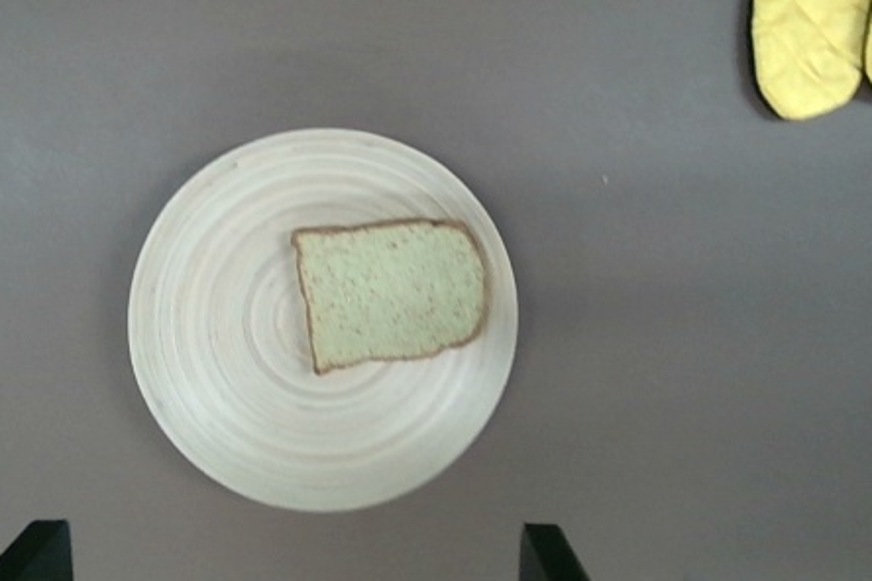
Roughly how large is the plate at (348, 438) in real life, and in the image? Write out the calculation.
Real size ≈ 29.9 cm
Edge pixels: (128, 320), (515, 320)
Size in pixels = 515 − 128 = 387 px
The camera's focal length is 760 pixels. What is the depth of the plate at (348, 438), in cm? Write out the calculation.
Depth = focal length × real size / size in pixels = 760 × 29.9 / 387 = 58.7 cm
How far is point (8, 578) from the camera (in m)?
0.125
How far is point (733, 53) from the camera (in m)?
0.630
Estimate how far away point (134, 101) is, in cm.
59.3
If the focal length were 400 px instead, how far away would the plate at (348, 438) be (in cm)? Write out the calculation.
Depth = focal length × real size / size in pixels = 400 × 29.9 / 387 = 30.9 cm
